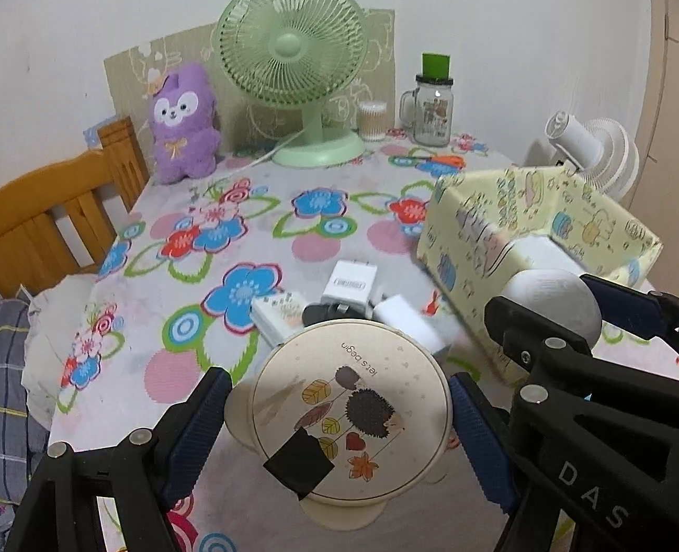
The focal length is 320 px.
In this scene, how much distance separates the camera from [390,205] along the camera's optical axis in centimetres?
41.3

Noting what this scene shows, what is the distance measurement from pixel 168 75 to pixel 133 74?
90 millimetres

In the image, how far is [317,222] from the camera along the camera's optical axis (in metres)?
0.392

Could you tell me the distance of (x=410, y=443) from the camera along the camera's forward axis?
96mm

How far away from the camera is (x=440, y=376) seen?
0.114 metres

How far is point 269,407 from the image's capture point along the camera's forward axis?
0.341 ft

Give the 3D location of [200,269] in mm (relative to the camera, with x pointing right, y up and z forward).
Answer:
(-156, 8, 338)

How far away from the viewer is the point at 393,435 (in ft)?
0.323

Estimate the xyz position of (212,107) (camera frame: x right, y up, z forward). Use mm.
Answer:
(-231, 309, 497)

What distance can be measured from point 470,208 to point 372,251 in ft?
0.460

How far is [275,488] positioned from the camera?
6.78 inches

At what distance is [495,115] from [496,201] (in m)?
0.587

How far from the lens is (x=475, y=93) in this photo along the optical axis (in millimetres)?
645

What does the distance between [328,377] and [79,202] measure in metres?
0.753

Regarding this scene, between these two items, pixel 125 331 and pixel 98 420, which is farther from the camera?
pixel 125 331

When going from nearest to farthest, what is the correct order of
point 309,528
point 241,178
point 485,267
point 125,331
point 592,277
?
point 592,277 → point 309,528 → point 485,267 → point 125,331 → point 241,178

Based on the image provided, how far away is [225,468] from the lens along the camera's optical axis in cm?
18.2

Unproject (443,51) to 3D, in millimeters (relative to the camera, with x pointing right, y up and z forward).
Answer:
(233, 505, 565)

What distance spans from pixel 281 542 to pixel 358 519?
11.5cm

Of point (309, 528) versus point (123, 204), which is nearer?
point (309, 528)

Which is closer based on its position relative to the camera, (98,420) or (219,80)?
(98,420)

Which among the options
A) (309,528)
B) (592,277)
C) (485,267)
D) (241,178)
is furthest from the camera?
(241,178)

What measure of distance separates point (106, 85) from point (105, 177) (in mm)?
202
